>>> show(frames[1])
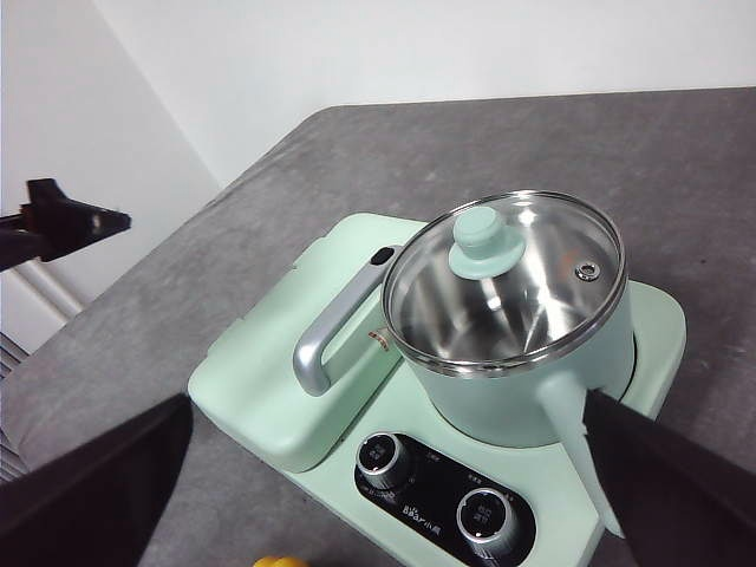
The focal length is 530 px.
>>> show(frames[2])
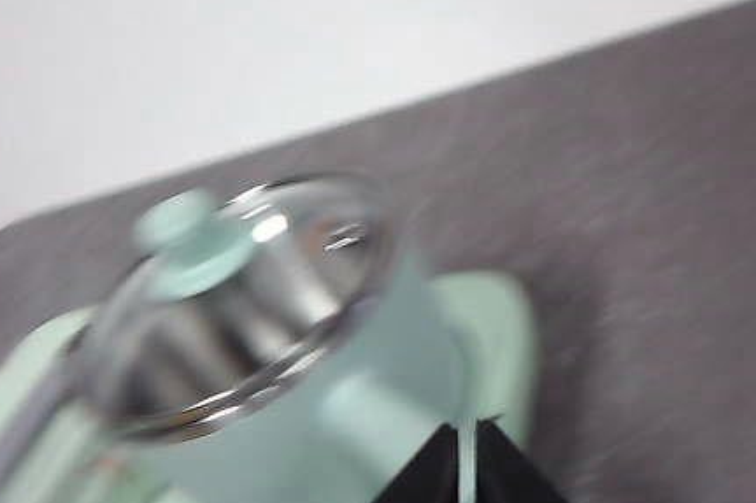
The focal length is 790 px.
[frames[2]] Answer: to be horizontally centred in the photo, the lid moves right.
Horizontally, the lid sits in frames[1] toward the right.
